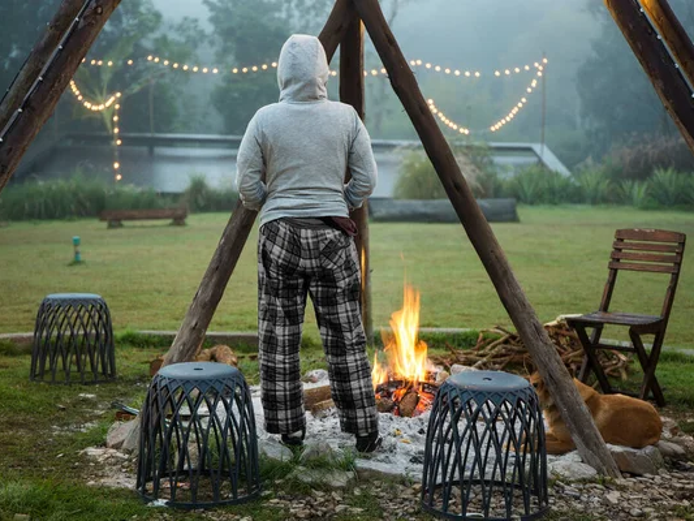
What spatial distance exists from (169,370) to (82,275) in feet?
29.6

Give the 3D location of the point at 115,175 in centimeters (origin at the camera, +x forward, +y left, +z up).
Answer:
(1628, 365, 134)

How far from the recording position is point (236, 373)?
423 cm

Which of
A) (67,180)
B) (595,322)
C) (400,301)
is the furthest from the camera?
(67,180)

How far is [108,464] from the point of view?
4796 millimetres

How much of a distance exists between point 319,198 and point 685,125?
168 centimetres

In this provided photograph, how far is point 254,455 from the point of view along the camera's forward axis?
4285 mm

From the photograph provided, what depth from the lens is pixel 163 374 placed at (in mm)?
4214

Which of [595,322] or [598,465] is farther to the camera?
[595,322]

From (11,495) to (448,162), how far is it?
8.23ft

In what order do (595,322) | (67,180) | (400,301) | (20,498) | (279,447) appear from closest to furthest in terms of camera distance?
(20,498) < (279,447) < (595,322) < (400,301) < (67,180)

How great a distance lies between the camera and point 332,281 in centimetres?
458

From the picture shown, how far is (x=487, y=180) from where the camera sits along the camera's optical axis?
15775mm

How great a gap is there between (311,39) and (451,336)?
12.9 ft

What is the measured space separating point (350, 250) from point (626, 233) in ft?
8.53

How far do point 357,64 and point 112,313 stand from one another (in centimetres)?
561

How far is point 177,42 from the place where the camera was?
56.3 feet

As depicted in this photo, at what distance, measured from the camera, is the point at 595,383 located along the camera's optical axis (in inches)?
257

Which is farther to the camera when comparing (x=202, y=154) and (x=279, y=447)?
(x=202, y=154)

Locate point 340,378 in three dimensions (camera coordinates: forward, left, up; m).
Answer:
(4.65, 0.03, -0.53)

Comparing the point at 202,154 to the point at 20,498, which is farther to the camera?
the point at 202,154

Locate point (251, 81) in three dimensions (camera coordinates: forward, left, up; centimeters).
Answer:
(1672, 154, 290)

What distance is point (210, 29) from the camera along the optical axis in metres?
17.9
